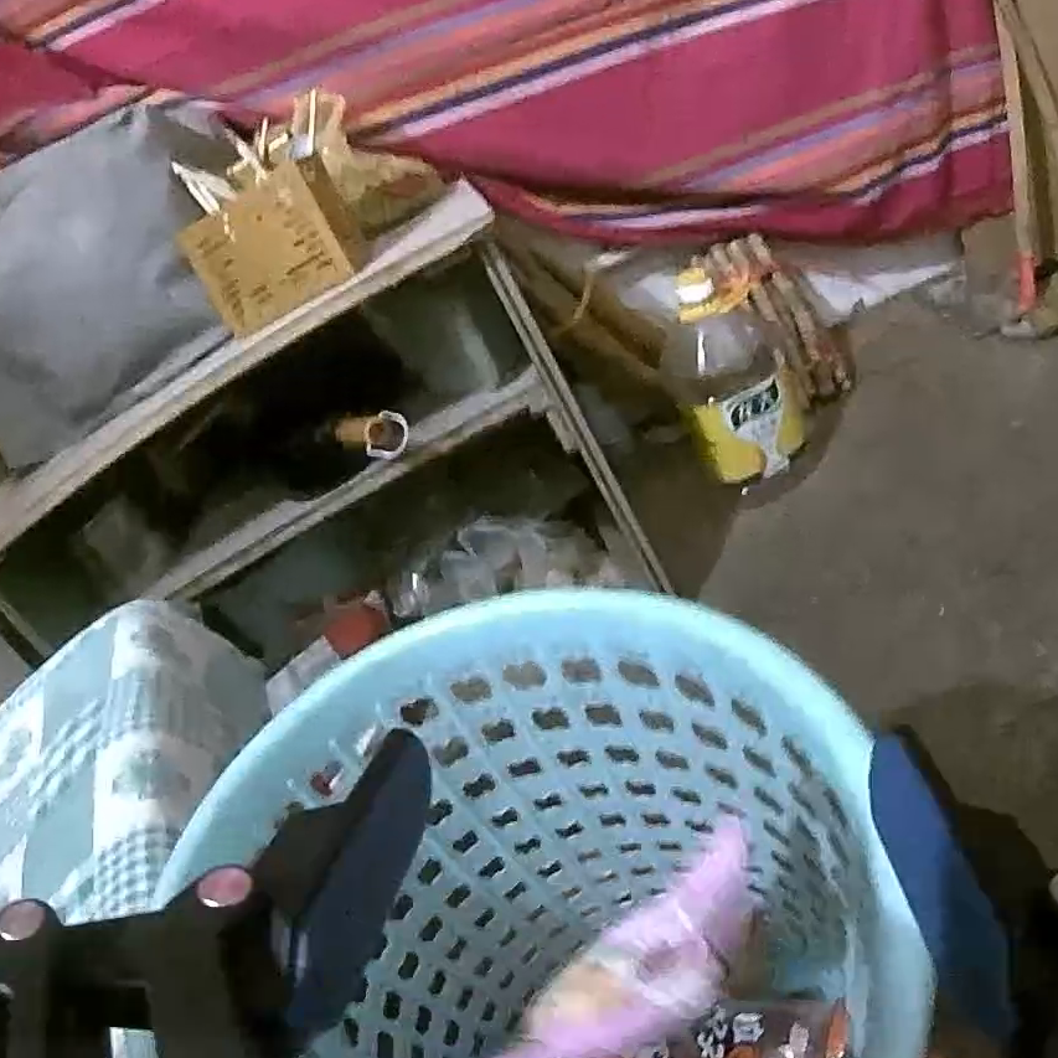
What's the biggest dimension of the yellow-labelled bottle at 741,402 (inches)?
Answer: About 12.0 in.
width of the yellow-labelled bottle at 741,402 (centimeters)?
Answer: About 15.3 cm.
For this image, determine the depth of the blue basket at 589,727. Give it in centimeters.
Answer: About 29.1 cm.
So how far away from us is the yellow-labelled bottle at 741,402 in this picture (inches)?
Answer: About 39.3 in.
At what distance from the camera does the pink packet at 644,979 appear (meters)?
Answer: About 0.277 m.
